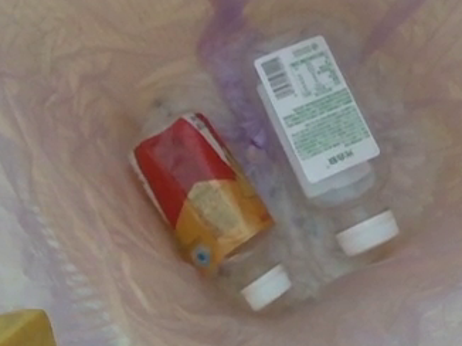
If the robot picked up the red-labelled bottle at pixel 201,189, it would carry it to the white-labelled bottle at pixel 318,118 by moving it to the right in the frame.
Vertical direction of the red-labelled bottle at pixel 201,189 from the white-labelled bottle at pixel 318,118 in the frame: down
